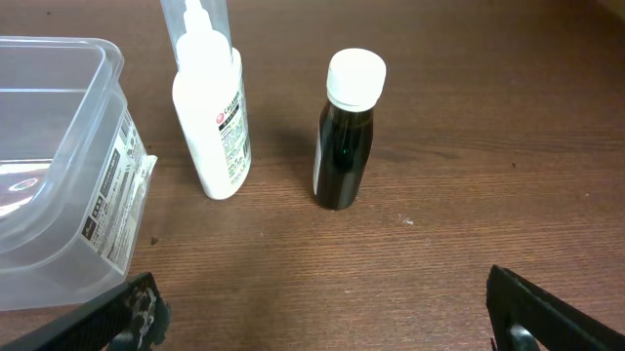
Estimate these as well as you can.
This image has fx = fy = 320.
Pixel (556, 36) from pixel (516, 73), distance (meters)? 0.129
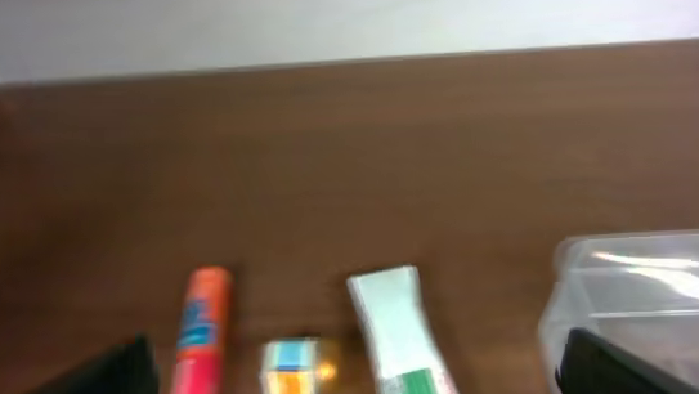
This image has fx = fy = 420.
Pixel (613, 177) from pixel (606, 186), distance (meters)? 0.016
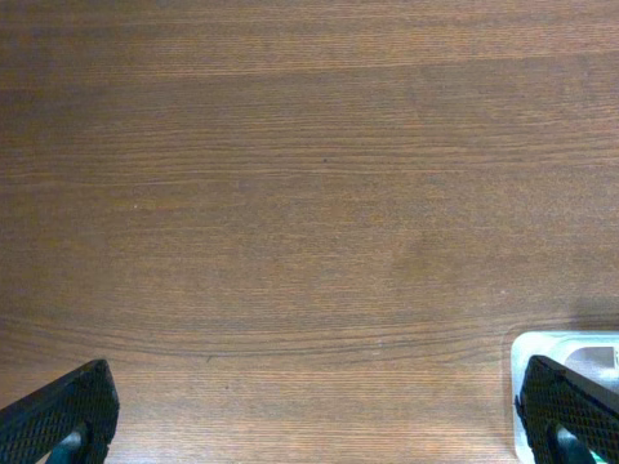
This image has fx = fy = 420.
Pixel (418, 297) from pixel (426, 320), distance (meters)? 0.021
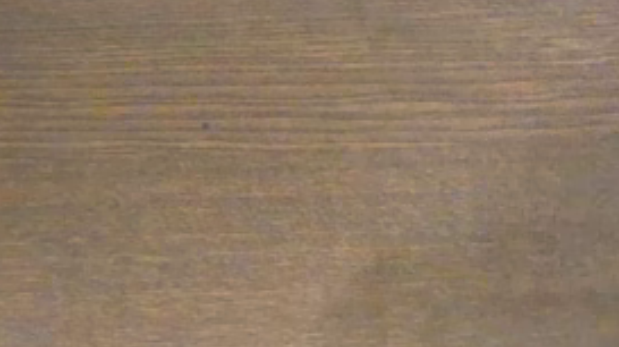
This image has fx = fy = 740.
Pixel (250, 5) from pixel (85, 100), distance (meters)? 0.103
